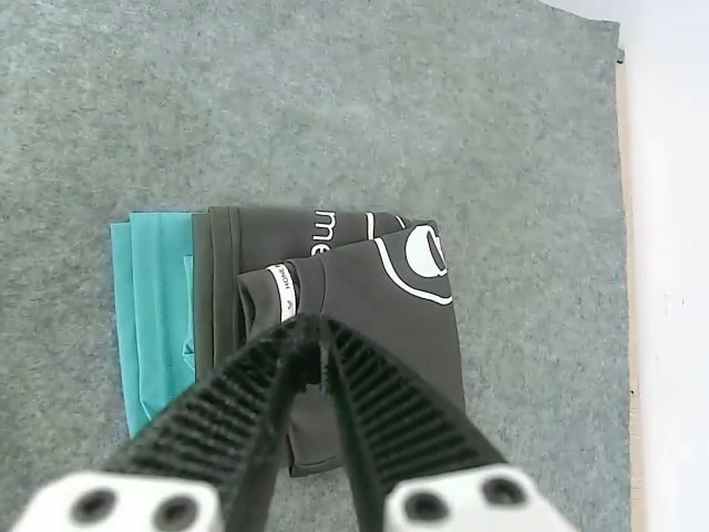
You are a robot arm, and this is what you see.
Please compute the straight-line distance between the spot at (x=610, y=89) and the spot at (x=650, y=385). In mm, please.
A string stretched from the spot at (x=610, y=89) to the spot at (x=650, y=385) would measure 269 mm.
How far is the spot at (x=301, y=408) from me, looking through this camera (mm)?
The spot at (x=301, y=408) is at a depth of 284 mm.
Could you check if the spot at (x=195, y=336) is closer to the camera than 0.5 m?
Yep.
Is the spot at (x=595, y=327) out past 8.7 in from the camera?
Yep.
